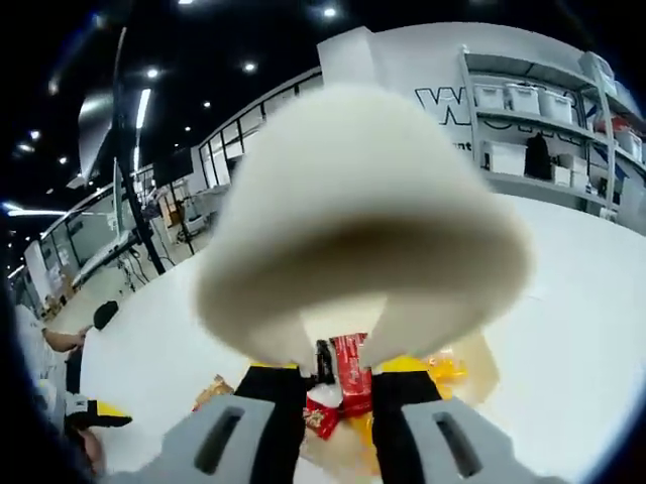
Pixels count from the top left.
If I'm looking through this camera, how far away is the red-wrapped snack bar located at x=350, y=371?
roughly 16 cm
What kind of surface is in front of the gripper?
It's a smooth white surface that looks like a large tabletop.
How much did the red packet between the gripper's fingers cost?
The photo can't show what the packet cost.
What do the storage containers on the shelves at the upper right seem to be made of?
They seem to be made of plastic.
